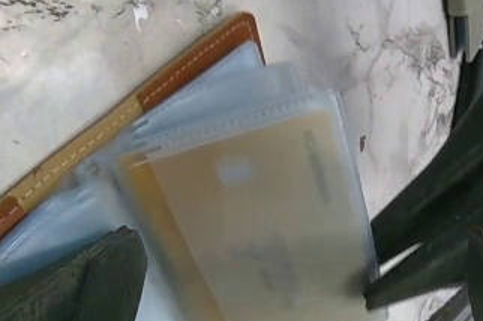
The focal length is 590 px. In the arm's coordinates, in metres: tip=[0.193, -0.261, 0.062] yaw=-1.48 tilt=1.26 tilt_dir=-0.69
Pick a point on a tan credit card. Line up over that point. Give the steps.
Tan credit card: at (257, 231)
Spot straight below the gripper: (207, 233)
Error right in the picture ~ 0.010 m
Error up in the picture ~ -0.001 m
Picture right, in the arm's axes = (cos(yaw), sin(yaw)) = (cos(-1.48), sin(-1.48)) = (0.091, -0.996)
Picture up, in the arm's axes = (-sin(yaw), cos(yaw)) = (0.996, 0.091)
Move = error right * picture right + error up * picture up = 0.010 * (0.091, -0.996) + (-0.001) * (0.996, 0.091) = (0.000, -0.010) m
New position = tip + move = (0.193, -0.261) + (0.000, -0.010) = (0.193, -0.271) m
Length of the move = sqrt(0.000**2 + (-0.010)**2) = 0.010 m
Lined up to begin with (within 0.02 m)? 0.010 < 0.02, so yes
